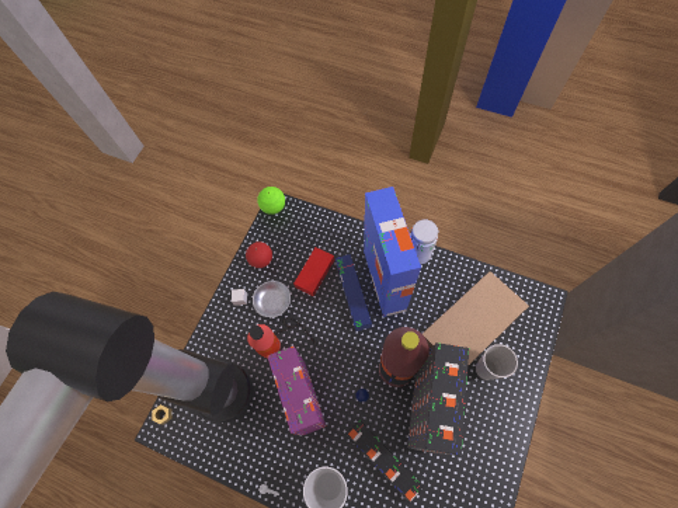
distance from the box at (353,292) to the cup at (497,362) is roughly 0.38 m
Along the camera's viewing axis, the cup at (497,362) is 1.02 m out.
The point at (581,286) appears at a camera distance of 1.88 m.
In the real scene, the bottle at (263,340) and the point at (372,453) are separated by 0.35 m, point to point.
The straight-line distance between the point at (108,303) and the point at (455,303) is 1.77 m.
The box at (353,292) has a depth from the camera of 1.09 m.
